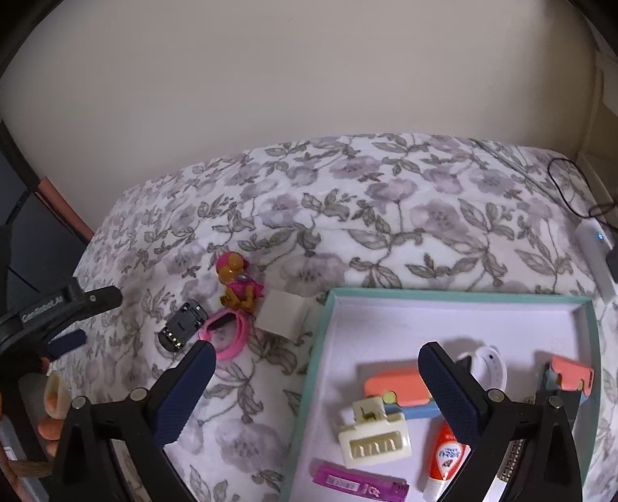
Which is more close to camera, the point at 207,170 or the point at 347,422?

The nearer one is the point at 347,422.

Need depth of the point at 344,323 from the camera.

It's 228 millimeters away.

Could you estimate how far the point at 353,178 is from the camera?

Depth: 350 millimeters.

Under 200 millimeters from the camera, the point at 383,73?

no

What's the depth to the point at 490,372?

The depth is 153 millimeters.

